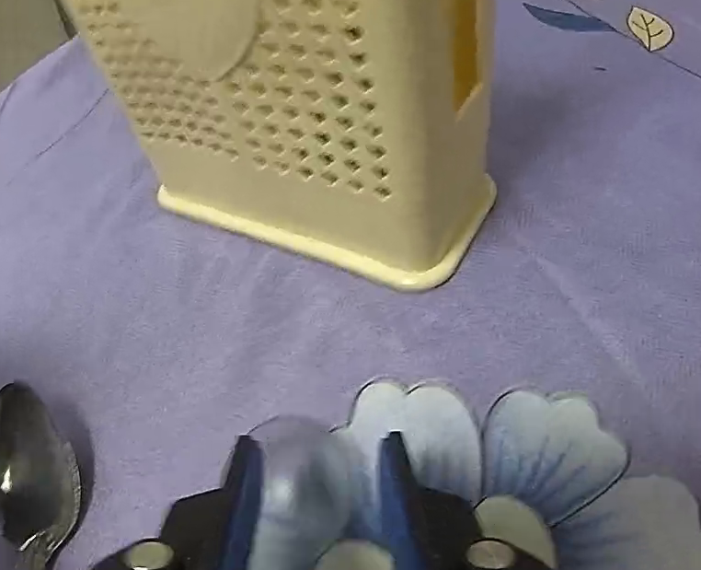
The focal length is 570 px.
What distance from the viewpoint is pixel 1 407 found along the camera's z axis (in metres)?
0.15

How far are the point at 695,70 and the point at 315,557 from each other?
0.29 meters

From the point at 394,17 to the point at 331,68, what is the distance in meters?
0.02

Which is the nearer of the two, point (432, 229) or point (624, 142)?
point (432, 229)

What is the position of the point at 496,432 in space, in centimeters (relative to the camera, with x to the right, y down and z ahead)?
(4.0, 4.0, 14.6)

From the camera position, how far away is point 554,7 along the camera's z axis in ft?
1.01

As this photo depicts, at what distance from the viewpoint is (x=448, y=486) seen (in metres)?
0.14

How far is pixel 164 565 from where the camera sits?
0.07m

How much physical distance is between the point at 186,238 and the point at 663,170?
0.638 feet

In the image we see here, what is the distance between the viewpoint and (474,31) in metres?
0.15

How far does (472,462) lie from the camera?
0.465 feet

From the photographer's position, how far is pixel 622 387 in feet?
0.48

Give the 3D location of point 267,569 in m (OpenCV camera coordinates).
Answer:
(-0.021, 0.073, 0.131)

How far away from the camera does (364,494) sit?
0.14m

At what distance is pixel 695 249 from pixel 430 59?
0.12 m

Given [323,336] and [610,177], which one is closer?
[323,336]

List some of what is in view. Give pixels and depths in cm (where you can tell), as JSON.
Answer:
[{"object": "cream utensil holder", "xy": [295, 72], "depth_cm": 13.9}, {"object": "clear plastic spoon", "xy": [295, 495]}, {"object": "metal spoon", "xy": [33, 485], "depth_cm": 13.9}]

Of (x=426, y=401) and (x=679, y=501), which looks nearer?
(x=679, y=501)
